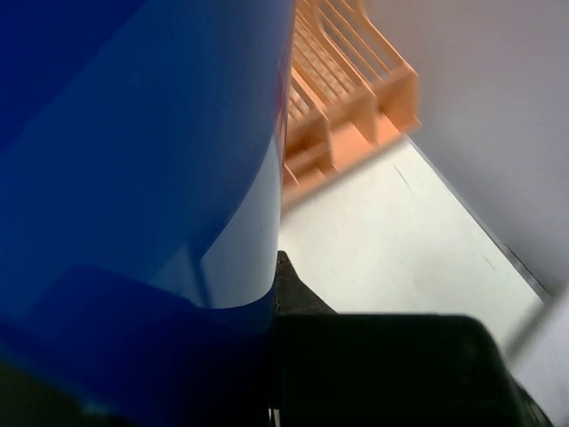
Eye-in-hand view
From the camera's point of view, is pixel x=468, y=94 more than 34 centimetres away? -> yes
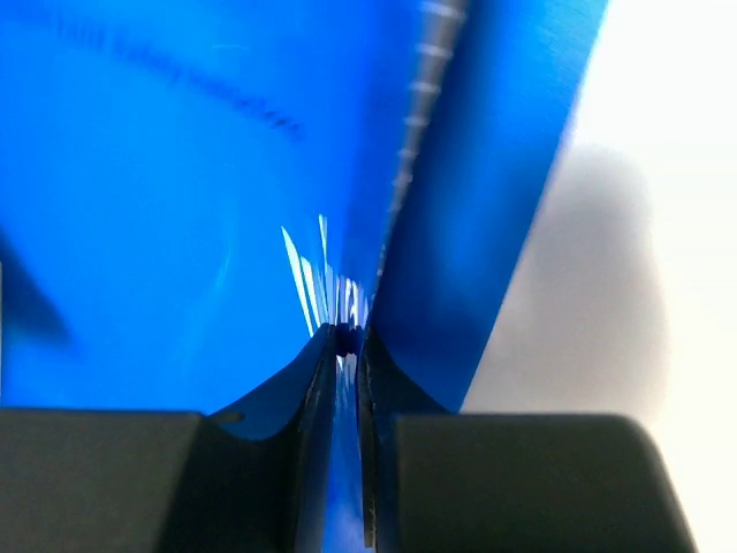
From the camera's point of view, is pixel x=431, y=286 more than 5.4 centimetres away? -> yes
